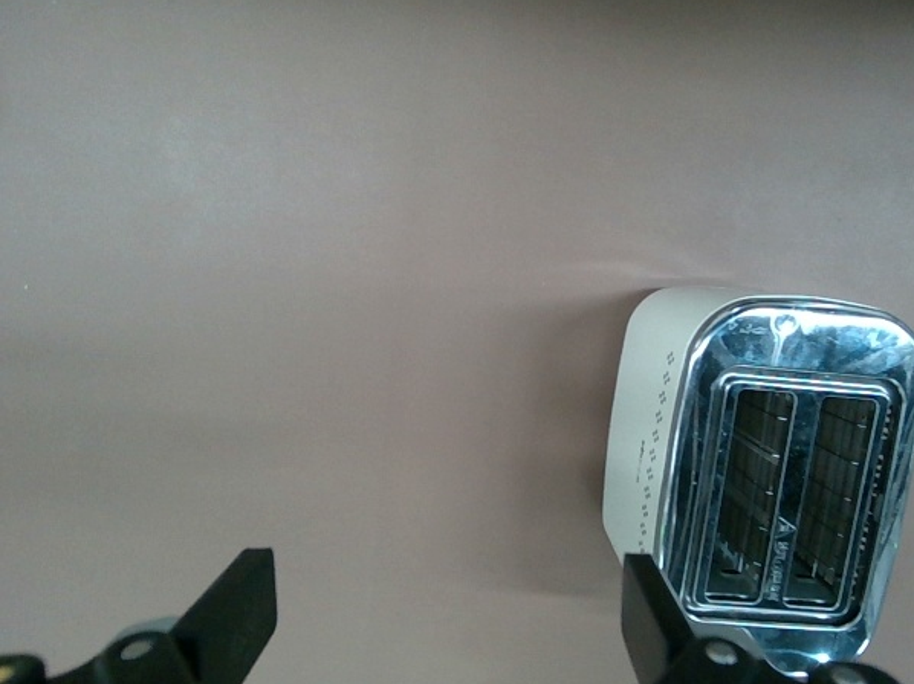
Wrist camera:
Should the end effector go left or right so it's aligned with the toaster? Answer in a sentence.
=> Relative to the end effector, the toaster falls on the right.
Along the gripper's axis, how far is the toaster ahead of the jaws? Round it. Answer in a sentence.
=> Depth-wise, along the approach, the toaster lies in front of the fingers by 20 centimetres.
